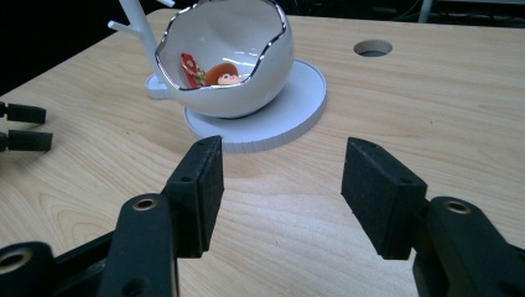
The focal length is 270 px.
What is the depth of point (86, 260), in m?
0.064
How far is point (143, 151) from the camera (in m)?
0.300
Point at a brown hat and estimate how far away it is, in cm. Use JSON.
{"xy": [224, 68], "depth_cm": 28.6}
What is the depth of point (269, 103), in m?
0.296
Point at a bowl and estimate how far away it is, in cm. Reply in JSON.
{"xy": [224, 34], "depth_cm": 31.2}
